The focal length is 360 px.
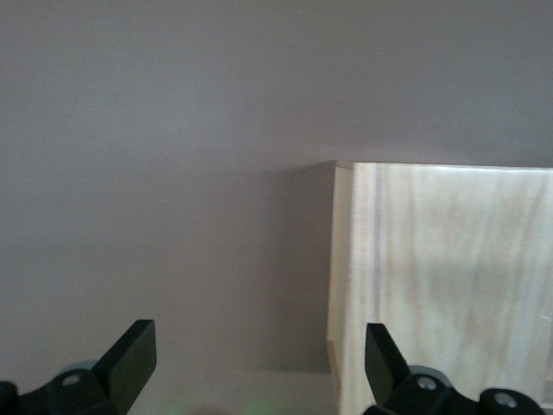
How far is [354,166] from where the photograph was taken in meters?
0.42

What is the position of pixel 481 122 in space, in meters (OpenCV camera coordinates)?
(0.353, -0.147, 0.606)

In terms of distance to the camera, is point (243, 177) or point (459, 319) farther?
point (243, 177)

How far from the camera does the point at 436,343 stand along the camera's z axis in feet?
1.46

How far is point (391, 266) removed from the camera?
43.4 cm

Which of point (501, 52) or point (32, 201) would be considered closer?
point (501, 52)

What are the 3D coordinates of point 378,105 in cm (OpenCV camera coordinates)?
(17.5, -17.6, 61.2)

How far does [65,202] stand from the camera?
2.204 feet

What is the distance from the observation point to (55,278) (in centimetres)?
69.4

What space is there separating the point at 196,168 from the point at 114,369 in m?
0.55

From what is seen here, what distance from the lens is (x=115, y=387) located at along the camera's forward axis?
11.9 cm

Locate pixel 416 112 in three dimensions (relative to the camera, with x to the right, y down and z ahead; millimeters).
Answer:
(242, -165, 610)

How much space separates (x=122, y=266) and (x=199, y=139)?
0.28 m

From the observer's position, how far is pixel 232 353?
2.272 feet

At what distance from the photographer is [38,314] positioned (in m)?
0.71

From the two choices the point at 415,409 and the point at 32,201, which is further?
the point at 32,201

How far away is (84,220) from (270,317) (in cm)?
39.4

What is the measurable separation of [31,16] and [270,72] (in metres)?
0.43

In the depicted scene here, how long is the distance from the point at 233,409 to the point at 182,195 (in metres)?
0.44

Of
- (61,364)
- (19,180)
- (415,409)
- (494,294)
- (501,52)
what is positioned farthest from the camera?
(61,364)

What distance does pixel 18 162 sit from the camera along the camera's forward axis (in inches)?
26.25

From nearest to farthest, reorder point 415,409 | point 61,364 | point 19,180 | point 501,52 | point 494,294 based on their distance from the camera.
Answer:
point 415,409, point 494,294, point 501,52, point 19,180, point 61,364

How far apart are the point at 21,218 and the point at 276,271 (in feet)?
1.62
